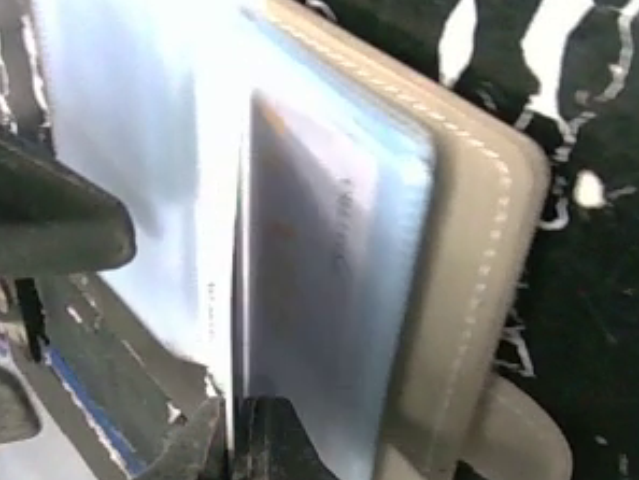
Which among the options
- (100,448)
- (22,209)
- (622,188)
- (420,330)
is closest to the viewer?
(622,188)

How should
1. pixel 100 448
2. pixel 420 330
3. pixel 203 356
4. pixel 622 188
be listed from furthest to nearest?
pixel 100 448, pixel 203 356, pixel 420 330, pixel 622 188

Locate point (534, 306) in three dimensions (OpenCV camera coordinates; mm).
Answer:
(31, 10, 122)

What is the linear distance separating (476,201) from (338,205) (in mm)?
26

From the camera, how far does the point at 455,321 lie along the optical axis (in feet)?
0.399

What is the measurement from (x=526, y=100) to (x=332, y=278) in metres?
0.044

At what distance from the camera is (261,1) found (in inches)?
5.50

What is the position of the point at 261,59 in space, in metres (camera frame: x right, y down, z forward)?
(-0.009, -0.029, 0.138)

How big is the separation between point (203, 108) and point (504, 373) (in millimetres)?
72

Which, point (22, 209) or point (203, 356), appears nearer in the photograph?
point (22, 209)

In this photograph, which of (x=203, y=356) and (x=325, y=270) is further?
(x=203, y=356)

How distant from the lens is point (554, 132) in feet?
0.358

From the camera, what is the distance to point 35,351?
0.379 meters

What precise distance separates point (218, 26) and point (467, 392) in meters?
0.073

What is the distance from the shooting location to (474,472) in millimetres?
146

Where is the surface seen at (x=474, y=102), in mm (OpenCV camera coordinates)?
(21, -19, 119)

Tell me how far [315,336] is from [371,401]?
0.62 inches

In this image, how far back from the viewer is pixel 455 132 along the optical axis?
0.112 m

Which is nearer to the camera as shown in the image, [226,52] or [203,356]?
[226,52]

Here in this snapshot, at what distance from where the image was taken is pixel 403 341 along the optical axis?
0.131 m

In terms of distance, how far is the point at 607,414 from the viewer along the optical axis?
118 millimetres

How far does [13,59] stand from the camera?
266 millimetres

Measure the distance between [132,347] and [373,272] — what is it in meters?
0.167
